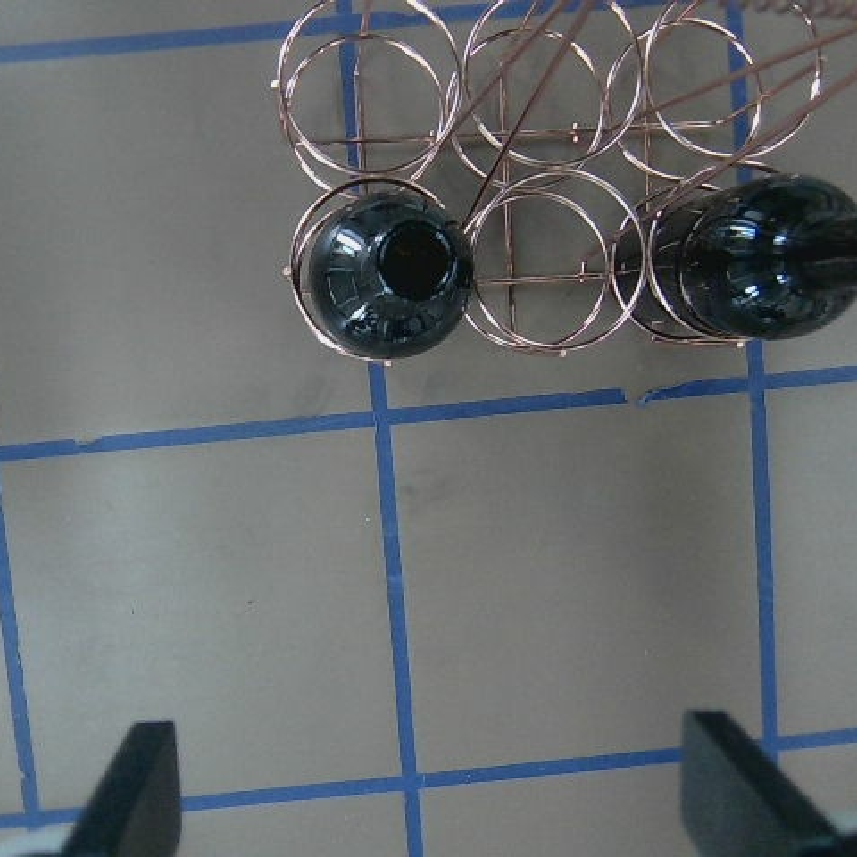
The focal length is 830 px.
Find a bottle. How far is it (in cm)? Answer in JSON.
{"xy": [391, 263], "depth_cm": 25.7}
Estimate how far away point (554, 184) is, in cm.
50.3
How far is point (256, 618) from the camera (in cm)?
52.4
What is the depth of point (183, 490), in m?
0.52
